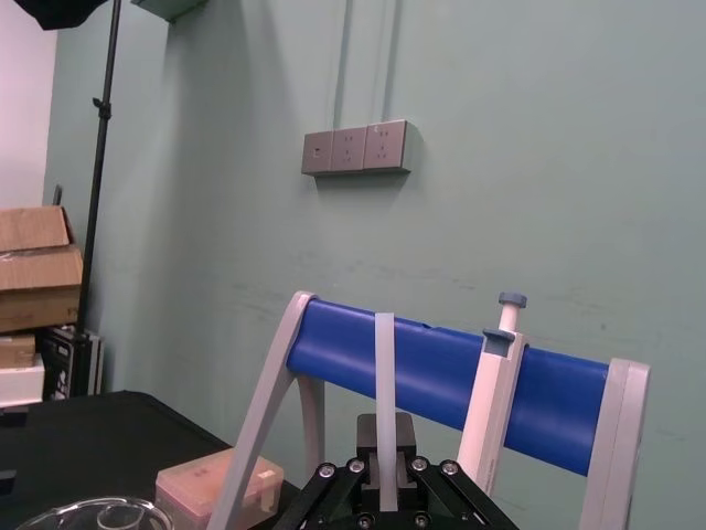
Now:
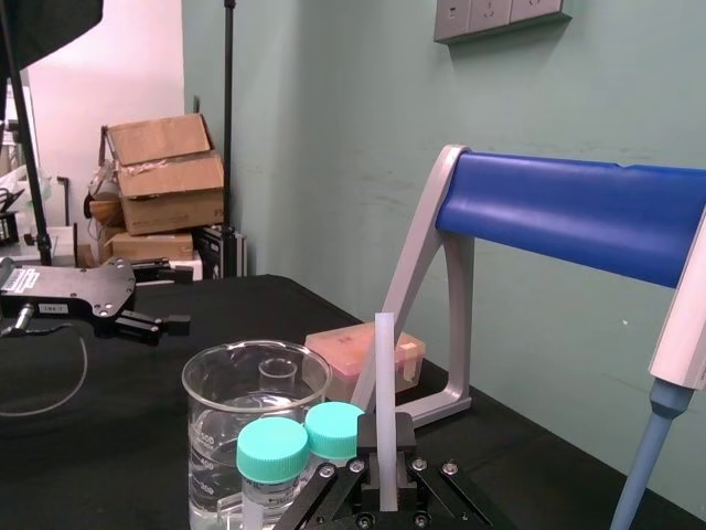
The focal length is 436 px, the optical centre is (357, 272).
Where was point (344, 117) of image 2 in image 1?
[218, 227]
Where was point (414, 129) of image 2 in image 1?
[284, 245]
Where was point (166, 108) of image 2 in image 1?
[20, 194]
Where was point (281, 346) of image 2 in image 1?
[122, 501]
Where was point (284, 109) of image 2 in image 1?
[156, 212]
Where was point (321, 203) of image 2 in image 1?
[191, 308]
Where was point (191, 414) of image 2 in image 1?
out of view
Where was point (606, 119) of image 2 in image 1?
[440, 254]
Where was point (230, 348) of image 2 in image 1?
[60, 512]
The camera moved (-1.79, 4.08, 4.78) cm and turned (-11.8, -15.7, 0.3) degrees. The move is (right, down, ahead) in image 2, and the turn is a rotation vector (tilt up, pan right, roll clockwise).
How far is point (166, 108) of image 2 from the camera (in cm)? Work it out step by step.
In image 1: (20, 194)
Lens distortion: small
Without the rotation = (20, 194) rotated by (11.8, 15.7, -0.3) degrees = (168, 117)
Shift in y = 117 - 108 = 9 px, too small to triangulate
Depth ≈ 249.2 cm
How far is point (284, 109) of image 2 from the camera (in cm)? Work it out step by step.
In image 1: (156, 212)
Lens distortion: small
Without the rotation = (156, 212) rotated by (11.8, 15.7, -0.3) degrees = (281, 126)
Shift in y = 126 - 109 = 17 px
Pixels from centre = 126 - 272 = -146 px
Depth = (focal length · move down - pixels from centre · move ahead) / shift = (436 · 4.08 - (-146) · 4.78) / 17 = (1778.88 - (-697.88)) / 17 = 2476.76 / 17 = 145.7 cm
